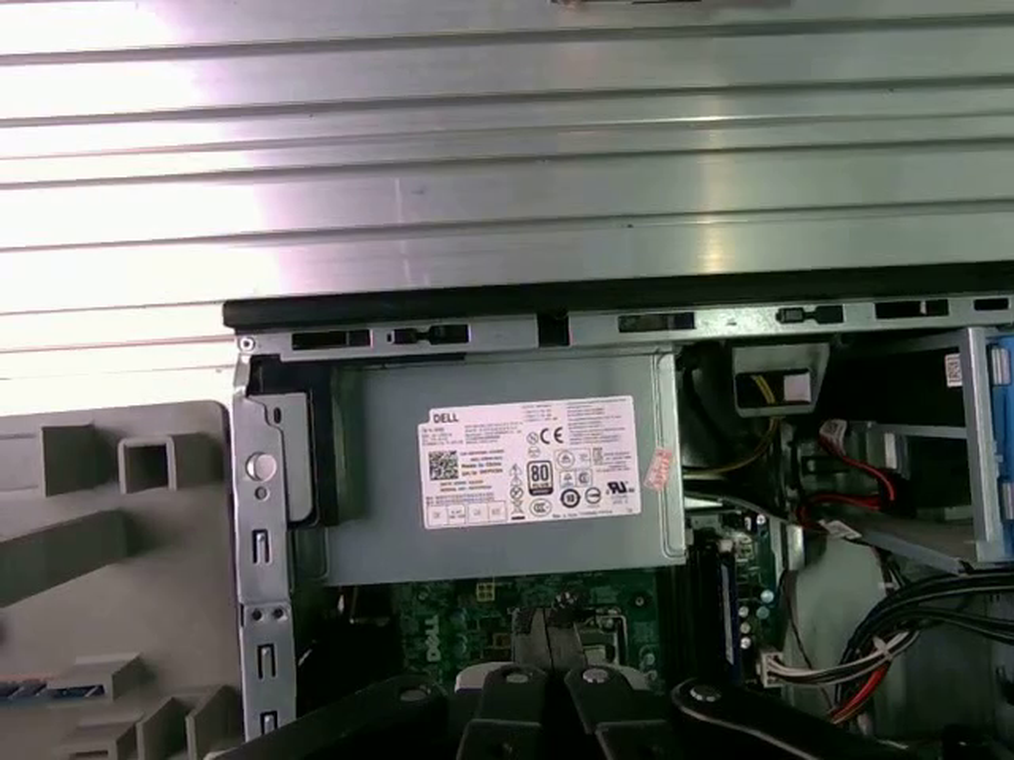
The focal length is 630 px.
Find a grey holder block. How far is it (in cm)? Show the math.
Position in the image: (175, 463)
Edges: (119, 466), (219, 459)
Apparent span = √((219 - 119)² + (466 - 459)²) = 100 px
Physical span ≈ 5.3 cm
Distance from the camera = focal length × physical span / apparent span = 630 × 5.3 / 100 = 33.4 cm
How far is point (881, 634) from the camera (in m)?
0.319
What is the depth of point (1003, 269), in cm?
22.0
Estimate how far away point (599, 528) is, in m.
0.224
